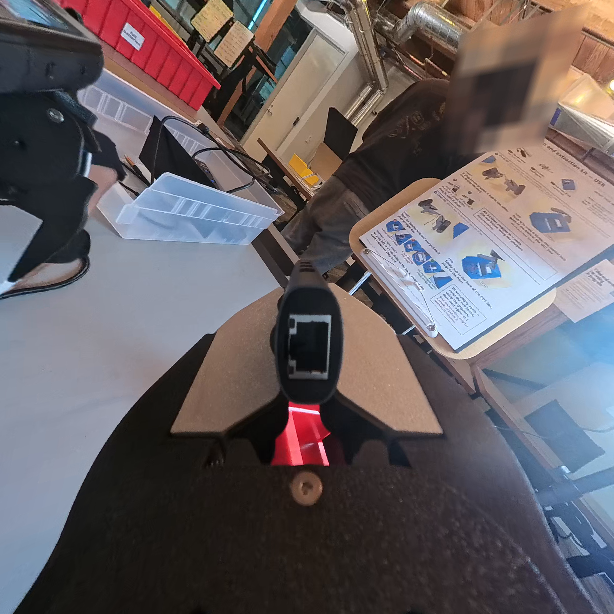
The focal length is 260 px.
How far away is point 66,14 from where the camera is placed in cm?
10.9

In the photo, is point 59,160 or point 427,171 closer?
point 59,160

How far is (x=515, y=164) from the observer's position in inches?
20.65

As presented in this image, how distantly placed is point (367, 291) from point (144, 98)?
155.2cm

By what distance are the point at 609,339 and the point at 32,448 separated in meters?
4.189

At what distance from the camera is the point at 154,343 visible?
0.241 m

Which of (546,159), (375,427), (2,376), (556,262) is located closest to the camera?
(375,427)

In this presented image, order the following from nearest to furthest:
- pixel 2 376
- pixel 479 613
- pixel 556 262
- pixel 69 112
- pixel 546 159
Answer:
pixel 479 613
pixel 69 112
pixel 2 376
pixel 556 262
pixel 546 159

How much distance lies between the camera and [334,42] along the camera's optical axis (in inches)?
172.59

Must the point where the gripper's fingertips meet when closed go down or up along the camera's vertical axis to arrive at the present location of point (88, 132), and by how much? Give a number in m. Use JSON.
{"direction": "up", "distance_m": 0.083}

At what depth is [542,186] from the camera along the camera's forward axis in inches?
19.75

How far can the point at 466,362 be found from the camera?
2.069 metres

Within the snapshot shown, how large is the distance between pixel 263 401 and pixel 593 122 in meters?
3.541

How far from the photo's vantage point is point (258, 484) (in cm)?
5.0

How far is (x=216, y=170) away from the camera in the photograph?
540mm

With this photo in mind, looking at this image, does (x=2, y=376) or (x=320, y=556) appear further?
(x=2, y=376)

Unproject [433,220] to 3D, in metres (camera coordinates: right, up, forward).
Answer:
(0.254, 0.174, 0.517)

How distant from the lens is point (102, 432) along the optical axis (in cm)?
17.1

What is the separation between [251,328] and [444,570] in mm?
79

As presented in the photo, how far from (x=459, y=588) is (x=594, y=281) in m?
2.890

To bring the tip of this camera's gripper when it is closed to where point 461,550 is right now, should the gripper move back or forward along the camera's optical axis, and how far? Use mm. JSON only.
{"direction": "back", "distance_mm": 102}

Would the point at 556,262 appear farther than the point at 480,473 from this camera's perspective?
Yes

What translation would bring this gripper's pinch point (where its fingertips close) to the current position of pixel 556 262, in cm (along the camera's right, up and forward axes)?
(43.9, 6.9, 30.8)

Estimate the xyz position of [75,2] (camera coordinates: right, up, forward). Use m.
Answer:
(-0.468, 0.615, 0.521)

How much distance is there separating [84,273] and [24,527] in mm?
187

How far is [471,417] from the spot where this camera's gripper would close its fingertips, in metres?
0.096

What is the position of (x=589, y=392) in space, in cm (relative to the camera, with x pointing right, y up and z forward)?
(303.0, -91.8, 276.6)
